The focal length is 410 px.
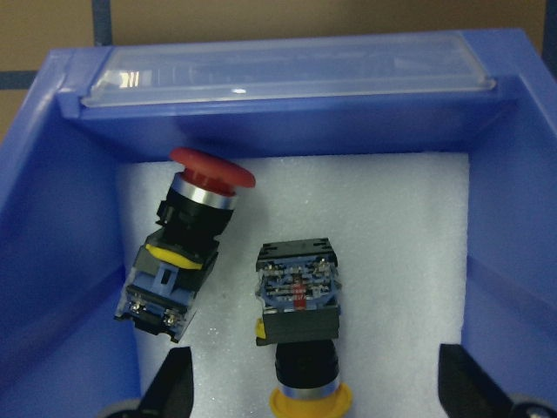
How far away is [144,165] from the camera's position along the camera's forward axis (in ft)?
0.68

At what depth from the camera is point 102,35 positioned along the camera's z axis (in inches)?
8.54

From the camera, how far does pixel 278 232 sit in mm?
216

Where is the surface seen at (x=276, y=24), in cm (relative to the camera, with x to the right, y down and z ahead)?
(-0.5, -9.8, 21.5)

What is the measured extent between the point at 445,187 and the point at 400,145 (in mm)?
34

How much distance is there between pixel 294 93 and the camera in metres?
0.16

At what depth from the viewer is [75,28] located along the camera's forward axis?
216mm

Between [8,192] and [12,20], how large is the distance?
0.13 m

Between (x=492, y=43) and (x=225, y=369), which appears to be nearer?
(x=492, y=43)

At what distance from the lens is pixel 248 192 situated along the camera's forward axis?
8.39 inches

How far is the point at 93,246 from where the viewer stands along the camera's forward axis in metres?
0.19

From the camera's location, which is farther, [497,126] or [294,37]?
[294,37]

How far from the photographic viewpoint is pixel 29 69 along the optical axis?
0.22 m

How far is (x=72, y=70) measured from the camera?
0.16 meters

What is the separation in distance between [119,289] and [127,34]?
0.444 ft

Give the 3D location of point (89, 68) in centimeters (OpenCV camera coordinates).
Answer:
(-8.0, -5.8, 16.5)

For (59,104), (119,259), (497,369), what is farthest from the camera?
(119,259)

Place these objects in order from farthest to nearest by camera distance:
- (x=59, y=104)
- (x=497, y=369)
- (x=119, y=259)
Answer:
1. (x=119, y=259)
2. (x=497, y=369)
3. (x=59, y=104)

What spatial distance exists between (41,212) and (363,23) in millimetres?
178

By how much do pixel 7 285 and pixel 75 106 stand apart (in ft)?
0.23

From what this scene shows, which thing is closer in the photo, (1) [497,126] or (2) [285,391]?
(1) [497,126]

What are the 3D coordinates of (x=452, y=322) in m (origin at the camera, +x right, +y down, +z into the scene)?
(0.091, 0.062, 0.223)
